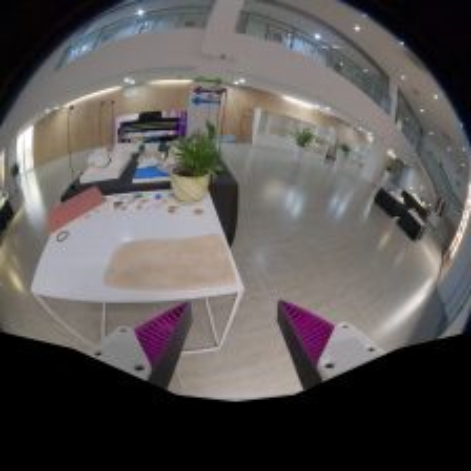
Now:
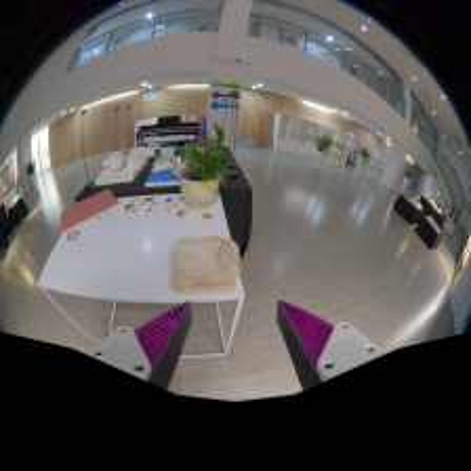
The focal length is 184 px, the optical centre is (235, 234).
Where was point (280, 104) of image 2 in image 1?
[261, 99]
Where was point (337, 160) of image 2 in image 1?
[316, 154]
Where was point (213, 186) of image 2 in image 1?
[204, 182]
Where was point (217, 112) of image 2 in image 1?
[199, 108]
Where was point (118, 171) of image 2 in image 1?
[104, 168]
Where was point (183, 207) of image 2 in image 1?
[174, 203]
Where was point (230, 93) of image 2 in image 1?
[214, 89]
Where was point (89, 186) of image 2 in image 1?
[74, 184]
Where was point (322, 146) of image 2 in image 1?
[303, 140]
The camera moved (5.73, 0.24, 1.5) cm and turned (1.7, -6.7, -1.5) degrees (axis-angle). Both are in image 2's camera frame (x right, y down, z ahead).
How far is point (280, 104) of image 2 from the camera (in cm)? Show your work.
In image 1: (261, 99)
Lens distortion: too large to triangulate
Estimated depth ≈ 480.5 cm
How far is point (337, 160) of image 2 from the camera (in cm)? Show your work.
In image 1: (316, 154)
Lens distortion: too large to triangulate
Estimated depth ≈ 608.0 cm
